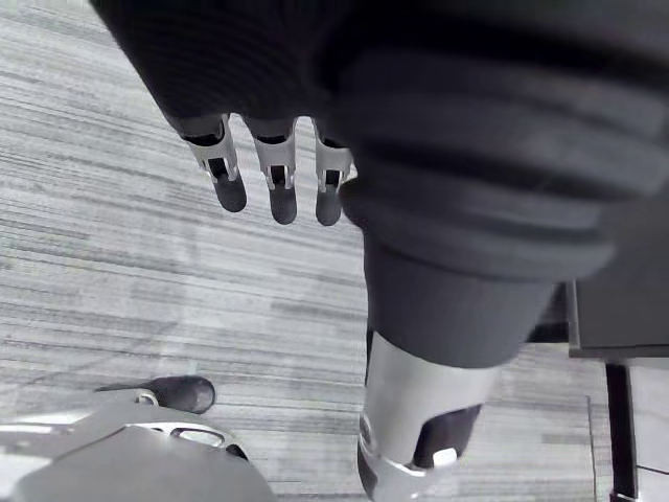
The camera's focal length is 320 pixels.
- depth at the point at 636,466: 78 cm
- the point at 299,101–the point at 257,230 distance: 57 cm
- the point at 257,230 minus the point at 299,101 depth: 55 cm
- the point at 618,24 depth from viewpoint: 4 cm
- the point at 281,60–the point at 618,24 distance: 5 cm
- spatial distance the point at 347,438 to the point at 636,466: 76 cm
- estimated depth of the point at 145,45: 7 cm
